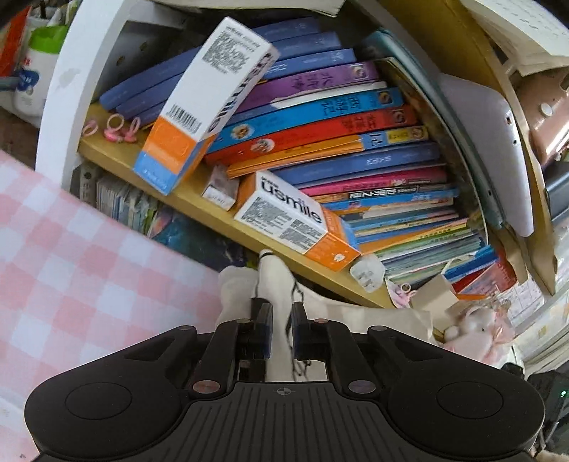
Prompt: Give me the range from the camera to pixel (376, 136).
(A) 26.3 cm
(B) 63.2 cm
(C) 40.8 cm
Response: A

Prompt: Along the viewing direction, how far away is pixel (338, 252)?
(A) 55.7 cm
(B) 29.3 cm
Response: B

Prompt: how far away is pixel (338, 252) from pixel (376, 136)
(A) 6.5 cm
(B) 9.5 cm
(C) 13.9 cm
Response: C

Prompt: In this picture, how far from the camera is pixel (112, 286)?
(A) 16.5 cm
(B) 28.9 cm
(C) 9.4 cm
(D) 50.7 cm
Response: A

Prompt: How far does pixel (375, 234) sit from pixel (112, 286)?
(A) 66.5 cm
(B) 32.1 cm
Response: B

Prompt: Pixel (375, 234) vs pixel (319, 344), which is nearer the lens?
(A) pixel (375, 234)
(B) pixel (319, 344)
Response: B

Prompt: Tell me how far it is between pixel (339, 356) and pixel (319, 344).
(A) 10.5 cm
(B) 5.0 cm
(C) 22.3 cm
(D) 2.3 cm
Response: D

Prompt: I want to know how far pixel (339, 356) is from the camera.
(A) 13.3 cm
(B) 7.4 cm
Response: B

